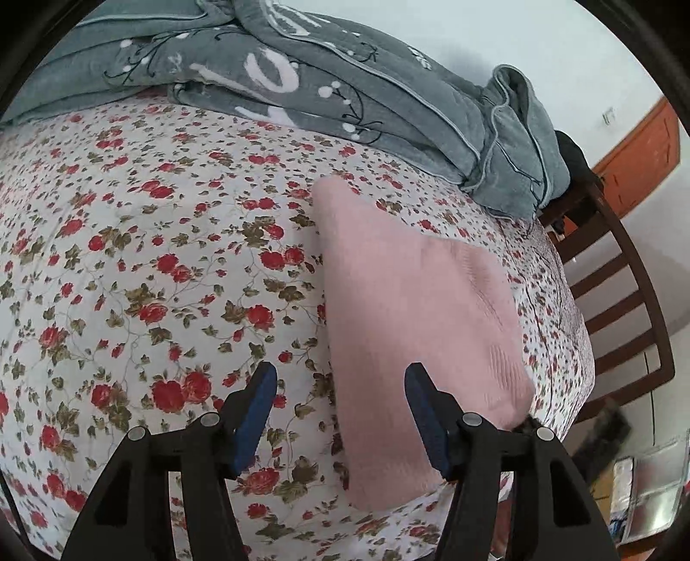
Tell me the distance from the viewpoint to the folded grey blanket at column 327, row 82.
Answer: roughly 31.1 centimetres
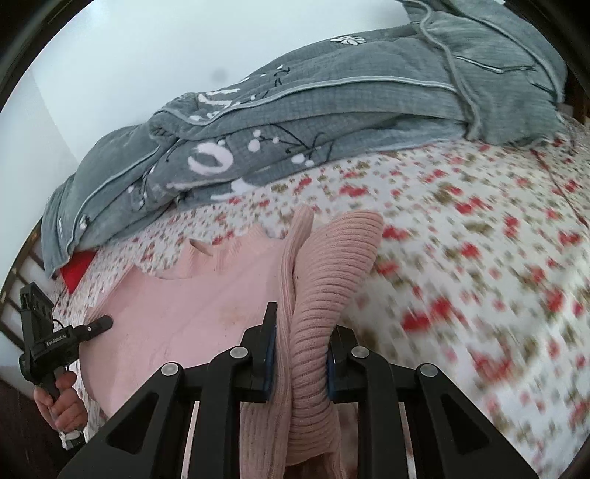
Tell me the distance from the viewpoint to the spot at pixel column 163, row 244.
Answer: roughly 41.8 centimetres
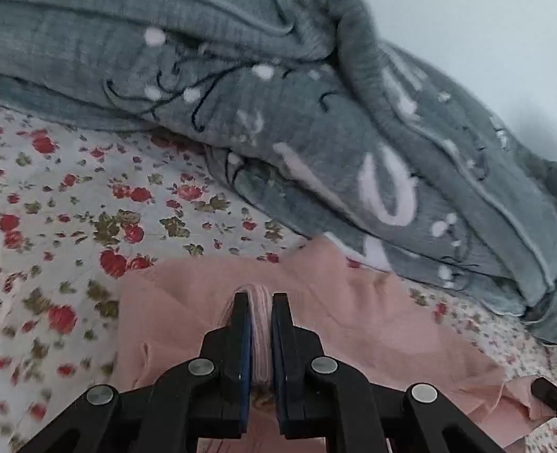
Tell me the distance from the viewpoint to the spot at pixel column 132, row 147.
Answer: roughly 29.8 centimetres
